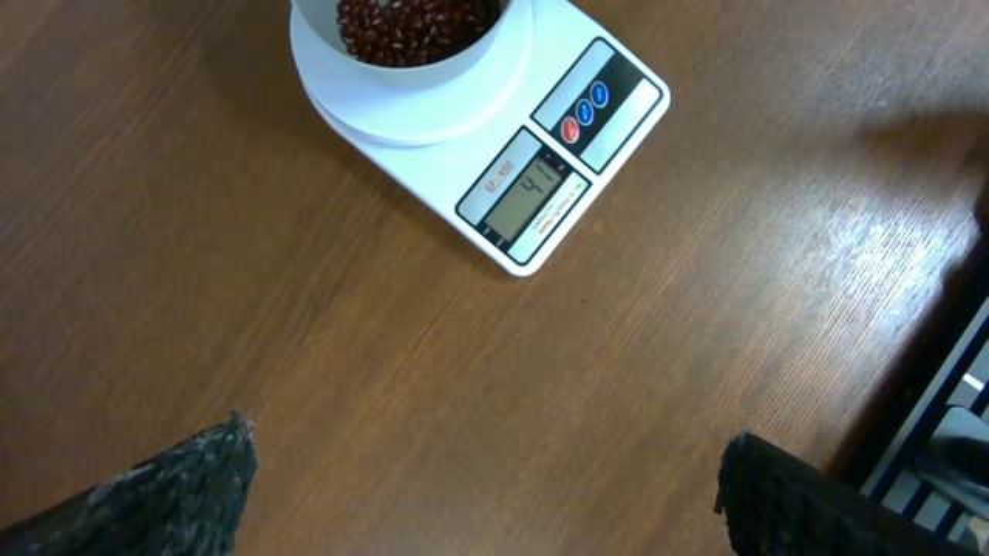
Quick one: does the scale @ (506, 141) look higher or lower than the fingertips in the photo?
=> higher
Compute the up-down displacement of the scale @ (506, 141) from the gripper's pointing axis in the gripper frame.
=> 1.3 centimetres up
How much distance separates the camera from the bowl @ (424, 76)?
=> roughly 25.5 centimetres
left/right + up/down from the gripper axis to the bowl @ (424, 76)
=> 3.6 centimetres left; 5.3 centimetres up
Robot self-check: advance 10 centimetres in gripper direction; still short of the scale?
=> yes
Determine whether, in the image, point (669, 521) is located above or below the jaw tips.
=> below
